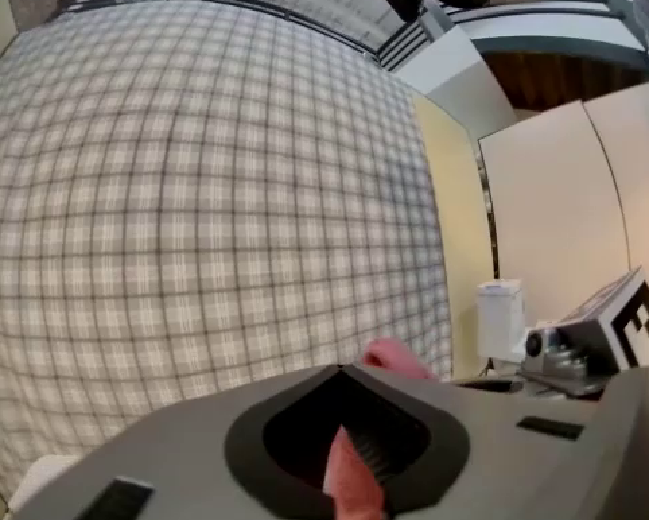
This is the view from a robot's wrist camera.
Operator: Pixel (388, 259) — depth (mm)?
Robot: Estimated at 605 millimetres.
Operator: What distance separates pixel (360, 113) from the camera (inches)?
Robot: That's 24.7 inches.
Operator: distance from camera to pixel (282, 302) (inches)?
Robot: Around 17.1 inches.
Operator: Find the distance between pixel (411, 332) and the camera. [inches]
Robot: About 24.8 inches.
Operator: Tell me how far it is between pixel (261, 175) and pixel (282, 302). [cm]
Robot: Approximately 29.2 centimetres.
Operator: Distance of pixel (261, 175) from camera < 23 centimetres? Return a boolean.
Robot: False
